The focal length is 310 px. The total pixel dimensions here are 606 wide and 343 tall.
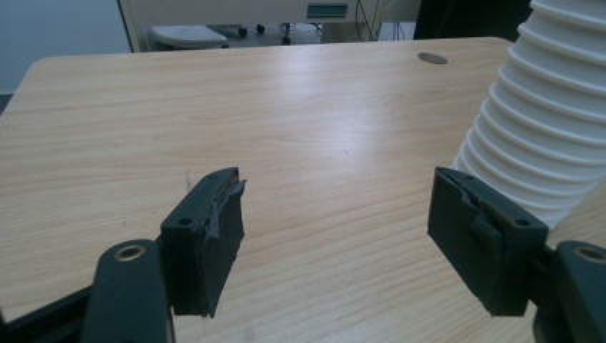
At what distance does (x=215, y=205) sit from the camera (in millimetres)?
80

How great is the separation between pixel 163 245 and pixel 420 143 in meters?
0.288

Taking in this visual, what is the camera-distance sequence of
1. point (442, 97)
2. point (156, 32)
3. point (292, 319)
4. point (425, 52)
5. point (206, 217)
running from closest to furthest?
1. point (206, 217)
2. point (292, 319)
3. point (442, 97)
4. point (425, 52)
5. point (156, 32)

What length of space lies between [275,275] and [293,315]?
27mm

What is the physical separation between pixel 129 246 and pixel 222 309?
4.65 inches

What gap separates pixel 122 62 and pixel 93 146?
0.183 meters

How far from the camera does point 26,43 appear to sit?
1207 millimetres

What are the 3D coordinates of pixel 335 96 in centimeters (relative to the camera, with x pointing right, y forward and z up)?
(3.8, 37.3, 9.1)

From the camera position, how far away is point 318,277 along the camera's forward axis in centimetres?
18.9

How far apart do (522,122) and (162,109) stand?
309mm

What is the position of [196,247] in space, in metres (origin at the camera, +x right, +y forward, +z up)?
(-0.024, 0.068, -0.017)

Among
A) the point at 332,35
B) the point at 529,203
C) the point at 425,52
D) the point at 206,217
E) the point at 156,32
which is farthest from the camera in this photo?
the point at 332,35

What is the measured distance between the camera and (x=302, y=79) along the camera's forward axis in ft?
1.317

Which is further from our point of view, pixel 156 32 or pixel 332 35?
pixel 332 35

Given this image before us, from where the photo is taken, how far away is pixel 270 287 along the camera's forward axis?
18.1cm

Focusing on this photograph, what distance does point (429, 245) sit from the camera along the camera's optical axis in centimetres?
21.6

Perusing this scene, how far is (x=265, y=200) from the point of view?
0.234 m

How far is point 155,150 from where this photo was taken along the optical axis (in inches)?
10.49

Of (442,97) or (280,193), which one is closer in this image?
(280,193)

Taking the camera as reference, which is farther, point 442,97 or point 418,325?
point 442,97

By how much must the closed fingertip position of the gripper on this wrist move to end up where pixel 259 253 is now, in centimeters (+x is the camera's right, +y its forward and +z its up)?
(-3.8, 8.5, -4.5)

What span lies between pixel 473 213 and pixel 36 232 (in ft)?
0.802

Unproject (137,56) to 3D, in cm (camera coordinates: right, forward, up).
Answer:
(-22.0, 41.0, 15.4)

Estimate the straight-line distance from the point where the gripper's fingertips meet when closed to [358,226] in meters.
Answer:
0.117

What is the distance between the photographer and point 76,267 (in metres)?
0.180

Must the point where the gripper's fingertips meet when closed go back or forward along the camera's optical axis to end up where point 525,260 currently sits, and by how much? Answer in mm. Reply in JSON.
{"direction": "back", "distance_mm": 45}

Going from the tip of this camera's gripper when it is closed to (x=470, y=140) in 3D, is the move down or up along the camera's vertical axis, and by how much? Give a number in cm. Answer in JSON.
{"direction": "up", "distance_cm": 3.1}
